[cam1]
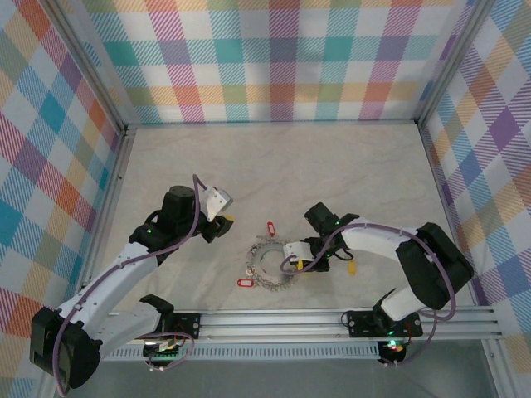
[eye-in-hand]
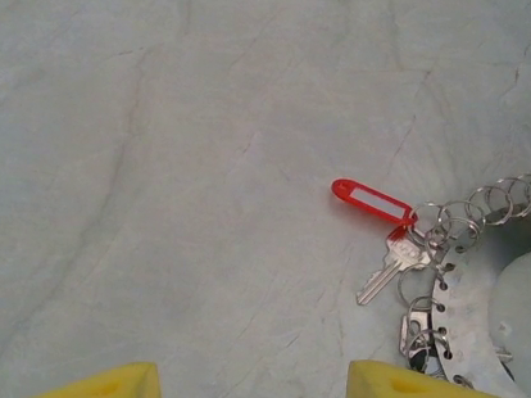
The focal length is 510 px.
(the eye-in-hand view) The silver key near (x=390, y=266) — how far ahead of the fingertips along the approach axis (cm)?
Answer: around 15.4 centimetres
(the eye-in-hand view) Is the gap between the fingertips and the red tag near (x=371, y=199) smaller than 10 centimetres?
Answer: no
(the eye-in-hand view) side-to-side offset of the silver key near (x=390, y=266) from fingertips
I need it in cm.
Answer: right by 7.5 centimetres
